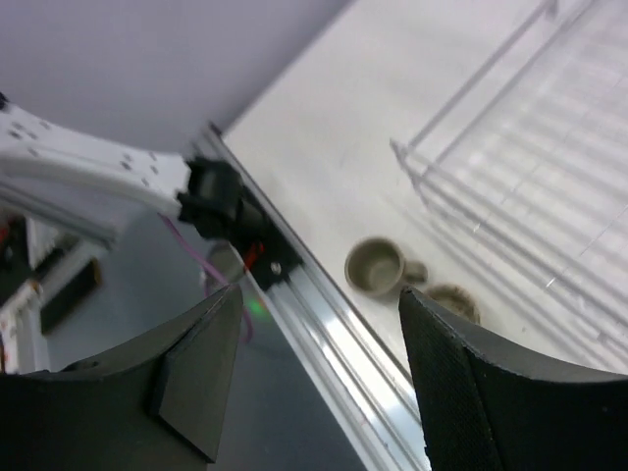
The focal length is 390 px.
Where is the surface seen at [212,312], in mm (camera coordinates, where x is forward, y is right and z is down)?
(115, -33, 21)

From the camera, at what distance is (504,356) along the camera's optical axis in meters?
0.08

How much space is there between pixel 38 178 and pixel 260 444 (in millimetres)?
377

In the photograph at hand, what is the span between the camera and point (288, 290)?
510 mm

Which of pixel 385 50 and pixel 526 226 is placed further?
pixel 385 50

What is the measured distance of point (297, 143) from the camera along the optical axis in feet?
2.03

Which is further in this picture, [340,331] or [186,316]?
[340,331]

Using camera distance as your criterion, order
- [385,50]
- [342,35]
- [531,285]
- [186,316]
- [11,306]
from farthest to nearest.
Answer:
[11,306] > [342,35] > [385,50] > [531,285] > [186,316]

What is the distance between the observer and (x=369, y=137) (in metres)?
0.55

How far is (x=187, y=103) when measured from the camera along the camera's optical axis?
69.3 centimetres

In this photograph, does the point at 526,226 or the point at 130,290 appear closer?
the point at 526,226

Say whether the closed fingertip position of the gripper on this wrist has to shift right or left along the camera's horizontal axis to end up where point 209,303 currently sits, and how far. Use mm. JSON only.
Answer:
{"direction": "left", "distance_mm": 35}

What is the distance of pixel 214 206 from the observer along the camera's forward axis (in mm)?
448

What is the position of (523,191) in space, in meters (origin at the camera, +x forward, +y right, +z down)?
(0.417, 0.219, -0.054)

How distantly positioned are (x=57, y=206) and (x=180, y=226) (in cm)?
21.1

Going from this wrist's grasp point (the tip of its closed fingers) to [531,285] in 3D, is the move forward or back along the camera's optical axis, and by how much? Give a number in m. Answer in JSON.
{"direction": "forward", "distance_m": 0.228}

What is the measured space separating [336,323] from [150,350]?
1.263 ft

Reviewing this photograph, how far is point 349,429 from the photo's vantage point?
15.86 inches

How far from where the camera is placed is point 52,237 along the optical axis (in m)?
0.86

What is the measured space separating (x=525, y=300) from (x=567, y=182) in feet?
0.44

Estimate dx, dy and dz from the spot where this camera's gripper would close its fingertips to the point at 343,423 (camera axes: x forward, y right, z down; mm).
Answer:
(259, 25, 175)

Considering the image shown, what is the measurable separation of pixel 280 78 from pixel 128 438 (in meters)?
0.73

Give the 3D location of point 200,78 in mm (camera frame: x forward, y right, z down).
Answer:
(676, -214, -289)

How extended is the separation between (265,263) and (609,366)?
395 millimetres

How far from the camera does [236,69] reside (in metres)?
0.70

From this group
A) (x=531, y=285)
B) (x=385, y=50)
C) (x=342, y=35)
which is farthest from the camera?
(x=342, y=35)

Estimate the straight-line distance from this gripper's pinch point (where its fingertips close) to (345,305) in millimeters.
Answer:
321
